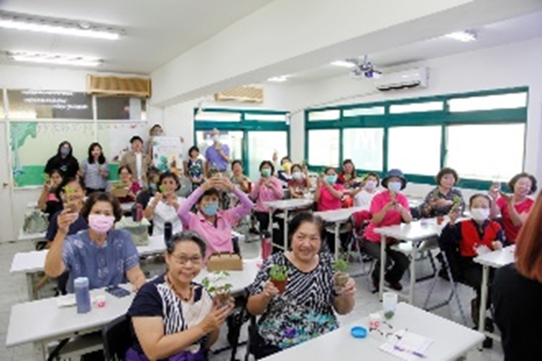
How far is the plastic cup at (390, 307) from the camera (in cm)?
200.4
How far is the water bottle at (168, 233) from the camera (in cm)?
344.5
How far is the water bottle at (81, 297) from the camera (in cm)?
209.2
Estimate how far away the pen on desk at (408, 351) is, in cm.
168.8
